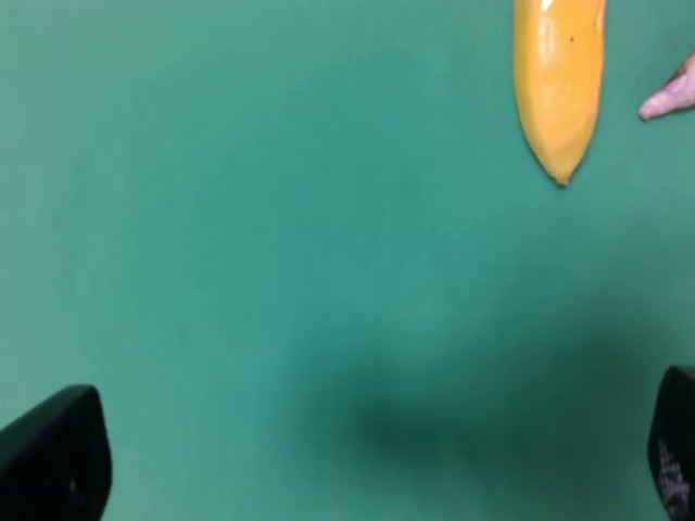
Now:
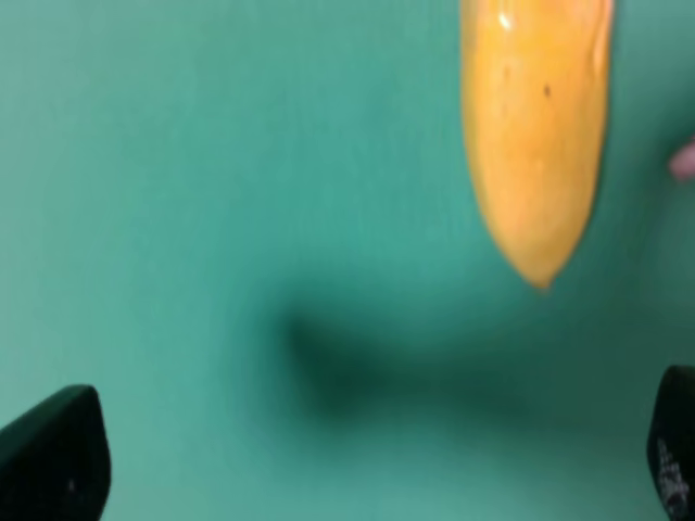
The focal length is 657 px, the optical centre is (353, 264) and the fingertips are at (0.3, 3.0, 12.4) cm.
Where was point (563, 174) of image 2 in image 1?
[582, 93]
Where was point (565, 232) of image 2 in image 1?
[581, 136]
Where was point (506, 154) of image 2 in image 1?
[547, 80]
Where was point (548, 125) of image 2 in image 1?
[573, 61]
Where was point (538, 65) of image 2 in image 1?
[566, 24]
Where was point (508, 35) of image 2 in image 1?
[548, 6]
